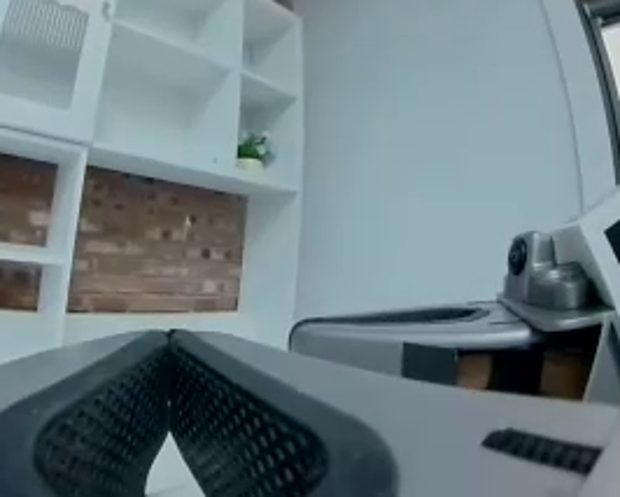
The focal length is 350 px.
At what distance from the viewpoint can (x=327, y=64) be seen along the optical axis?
4.920ft

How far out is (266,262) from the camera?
125.5 cm

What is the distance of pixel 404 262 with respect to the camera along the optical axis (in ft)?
4.30

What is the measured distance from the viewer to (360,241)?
1406 mm

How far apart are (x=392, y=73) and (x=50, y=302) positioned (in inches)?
54.34

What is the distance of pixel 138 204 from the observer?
1.04 metres

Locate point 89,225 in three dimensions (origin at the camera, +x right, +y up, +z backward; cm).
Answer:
(-63.8, 4.6, -91.1)

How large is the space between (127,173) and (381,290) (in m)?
0.97

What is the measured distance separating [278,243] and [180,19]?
872 millimetres

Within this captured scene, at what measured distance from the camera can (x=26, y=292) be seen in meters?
0.78

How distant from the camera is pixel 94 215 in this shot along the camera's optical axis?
36.18 inches

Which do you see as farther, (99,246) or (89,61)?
(99,246)

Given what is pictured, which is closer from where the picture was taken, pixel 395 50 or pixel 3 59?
pixel 3 59

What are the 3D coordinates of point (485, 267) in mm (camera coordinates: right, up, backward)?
(541, -70, -1153)

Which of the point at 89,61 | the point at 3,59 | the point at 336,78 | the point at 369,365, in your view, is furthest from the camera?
the point at 336,78

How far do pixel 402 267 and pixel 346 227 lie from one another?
0.865 ft

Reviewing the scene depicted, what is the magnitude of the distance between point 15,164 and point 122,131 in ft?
1.11

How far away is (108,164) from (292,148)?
0.62 metres

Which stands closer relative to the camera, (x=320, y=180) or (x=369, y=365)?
(x=369, y=365)

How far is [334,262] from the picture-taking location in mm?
1468

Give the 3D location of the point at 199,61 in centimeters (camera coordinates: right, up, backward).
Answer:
(-28.7, 52.8, -88.0)

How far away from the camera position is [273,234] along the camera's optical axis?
1.24 m

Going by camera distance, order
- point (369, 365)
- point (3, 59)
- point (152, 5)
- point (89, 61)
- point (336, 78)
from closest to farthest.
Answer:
point (369, 365) → point (3, 59) → point (89, 61) → point (152, 5) → point (336, 78)
